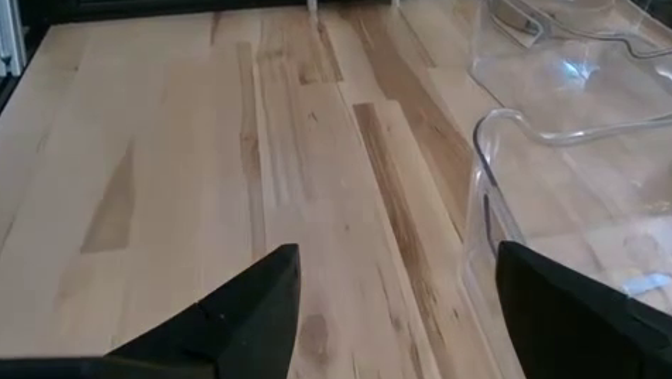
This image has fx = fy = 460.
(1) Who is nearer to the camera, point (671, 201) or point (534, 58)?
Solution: Point (671, 201)
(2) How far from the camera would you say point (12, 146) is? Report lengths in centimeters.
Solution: 39.8 cm
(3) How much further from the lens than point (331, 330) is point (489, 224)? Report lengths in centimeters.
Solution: 5.2 cm
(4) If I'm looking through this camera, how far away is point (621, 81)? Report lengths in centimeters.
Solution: 44.5 cm
